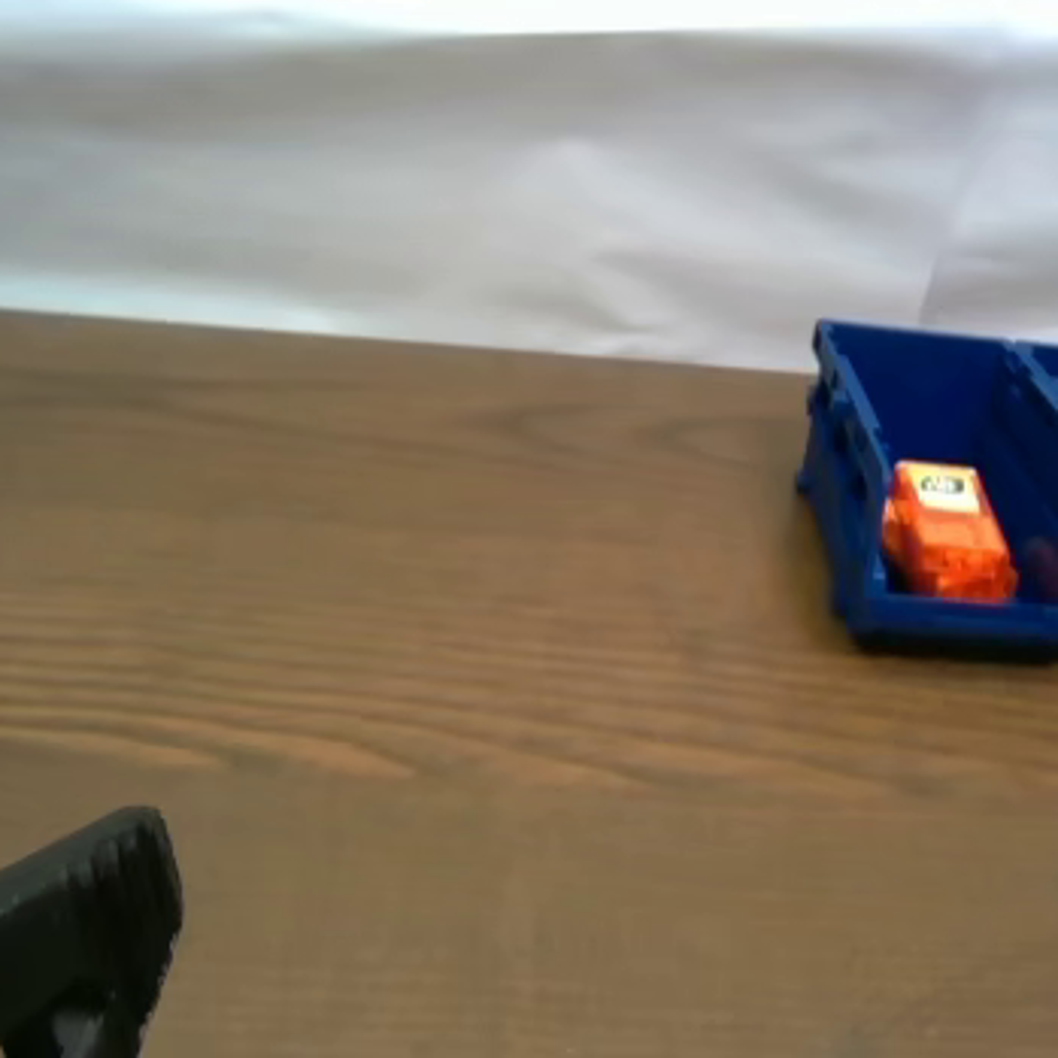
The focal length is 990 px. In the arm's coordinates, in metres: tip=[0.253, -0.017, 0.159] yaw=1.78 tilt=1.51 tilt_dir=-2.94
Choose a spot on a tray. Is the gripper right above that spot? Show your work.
Tray: at (829, 465)
Going straight down, the gripper lands: below the image
Error right in the image ≈ 0.084 m
Error up in the image ≈ 0.343 m
Image right, in the arm's axes = (cos(yaw), sin(yaw)) = (cos(1.78), sin(1.78)) = (-0.208, 0.978)
Image up, in the arm's axes = (-sin(yaw), cos(yaw)) = (-0.978, -0.208)
Move = error right * image right + error up * image up = 0.084 * (-0.208, 0.978) + 0.343 * (-0.978, -0.208) = (-0.353, 0.011) m
Target = tip + move = (0.253, -0.017) + (-0.353, 0.011) = (-0.100, -0.006) m
Distance to move = sqrt((-0.353)^2 + 0.011^2) = 0.353 m
Lined up (within 0.02 m)? 0.353 >= 0.02, so no
